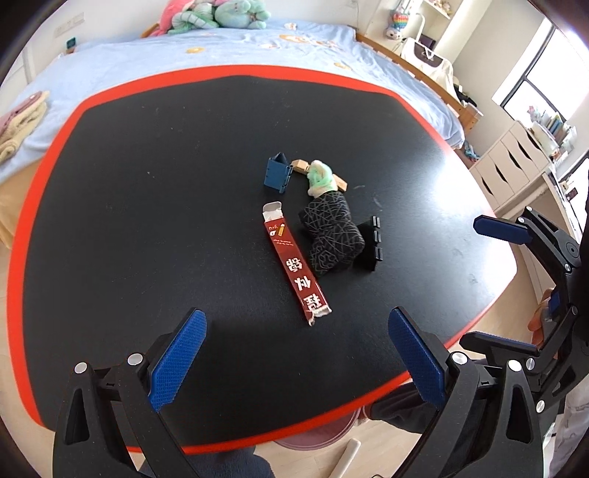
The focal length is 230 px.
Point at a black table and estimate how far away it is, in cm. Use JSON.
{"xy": [147, 221], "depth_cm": 15.6}
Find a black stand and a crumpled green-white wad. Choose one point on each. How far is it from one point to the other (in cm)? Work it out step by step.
Black stand: at (370, 245), depth ≈ 17.2 cm
Crumpled green-white wad: at (321, 177), depth ≈ 19.3 cm
Offset across the image ≈ 7.0 cm
Depth offset = 19.3 - 17.2 = 2.1 cm
Total distance = √(offset across the image² + depth offset²) = √(7.0² + 2.1²) = 7.3 cm
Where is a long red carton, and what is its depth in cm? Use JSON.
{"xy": [296, 265], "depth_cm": 15.5}
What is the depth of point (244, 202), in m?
0.185
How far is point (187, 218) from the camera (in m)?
0.166
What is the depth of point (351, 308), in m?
0.166
